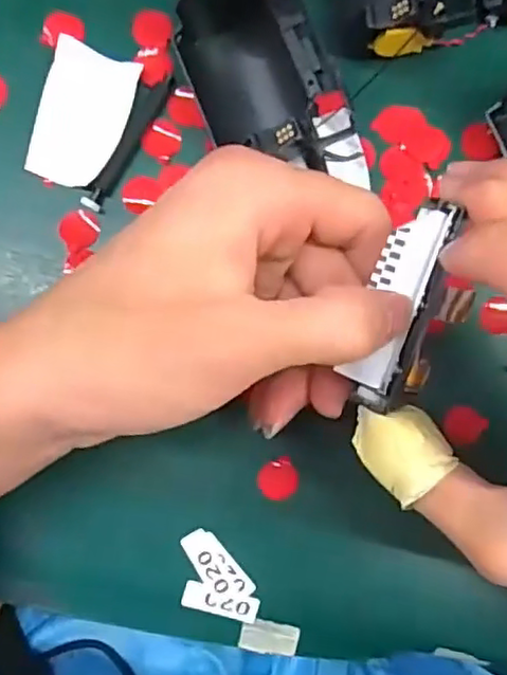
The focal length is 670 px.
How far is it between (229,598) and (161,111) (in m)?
0.201

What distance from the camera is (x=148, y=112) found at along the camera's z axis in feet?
0.912

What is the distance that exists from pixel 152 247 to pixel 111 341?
0.028 m

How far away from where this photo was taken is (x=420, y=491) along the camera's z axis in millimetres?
200

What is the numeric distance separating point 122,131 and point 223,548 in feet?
0.571

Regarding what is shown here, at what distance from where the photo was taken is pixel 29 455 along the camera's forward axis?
0.205 m

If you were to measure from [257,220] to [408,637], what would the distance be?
0.189 metres

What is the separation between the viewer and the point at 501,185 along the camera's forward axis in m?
0.185

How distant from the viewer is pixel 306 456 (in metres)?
0.272

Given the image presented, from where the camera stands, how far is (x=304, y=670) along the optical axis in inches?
16.12

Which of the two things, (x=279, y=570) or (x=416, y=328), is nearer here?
(x=416, y=328)

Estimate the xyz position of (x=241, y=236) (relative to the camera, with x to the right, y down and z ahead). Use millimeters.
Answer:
(-3, -27, 183)

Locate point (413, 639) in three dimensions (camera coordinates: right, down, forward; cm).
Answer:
(6.6, 12.5, 27.0)

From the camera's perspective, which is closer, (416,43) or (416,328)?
(416,328)

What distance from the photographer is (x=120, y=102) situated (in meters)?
0.275

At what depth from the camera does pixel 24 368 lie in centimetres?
18.8

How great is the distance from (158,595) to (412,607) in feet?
0.340

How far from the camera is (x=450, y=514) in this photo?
196 millimetres

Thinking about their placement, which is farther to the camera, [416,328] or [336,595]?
[336,595]

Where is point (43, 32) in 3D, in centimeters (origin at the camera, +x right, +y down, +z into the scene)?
(-8.6, -12.6, 28.4)

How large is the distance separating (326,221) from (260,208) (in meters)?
0.025
